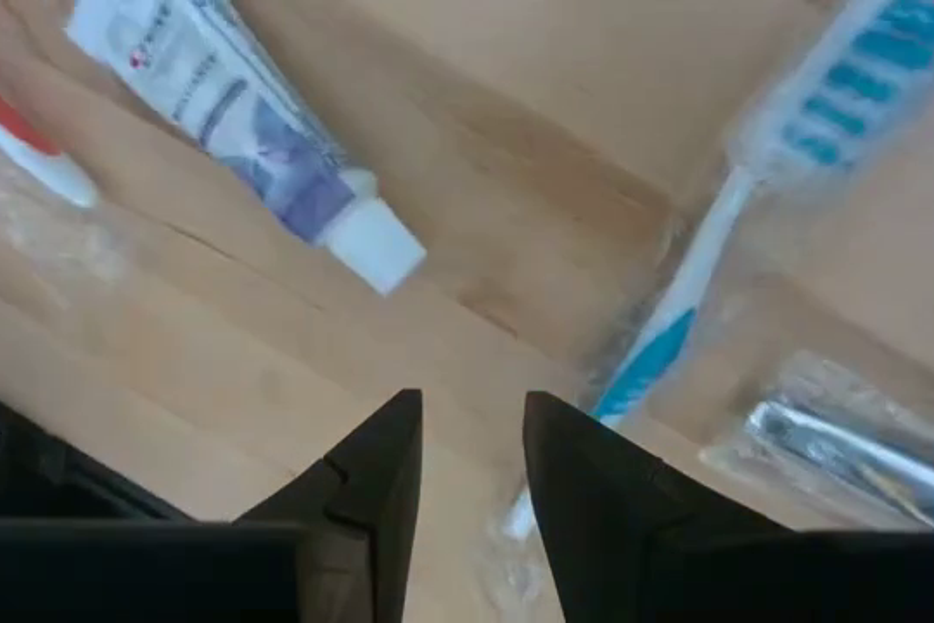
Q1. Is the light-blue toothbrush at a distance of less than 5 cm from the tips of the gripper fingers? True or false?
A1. False

